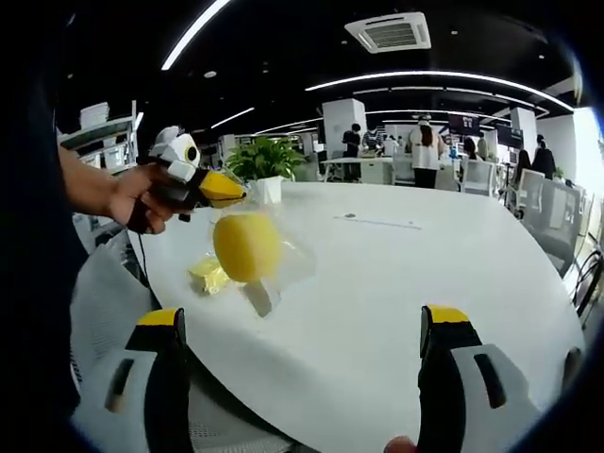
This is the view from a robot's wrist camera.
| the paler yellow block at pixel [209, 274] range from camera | 0.342 m |
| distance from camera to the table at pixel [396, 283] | 0.320 m |
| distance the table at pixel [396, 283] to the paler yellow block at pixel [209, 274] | 0.348 m |
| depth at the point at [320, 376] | 0.181 m |
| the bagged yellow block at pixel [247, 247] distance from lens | 0.174 m |
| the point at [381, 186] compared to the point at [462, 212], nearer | the point at [462, 212] |
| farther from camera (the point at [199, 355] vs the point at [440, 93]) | the point at [440, 93] |
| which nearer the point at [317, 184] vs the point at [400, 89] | the point at [317, 184] |
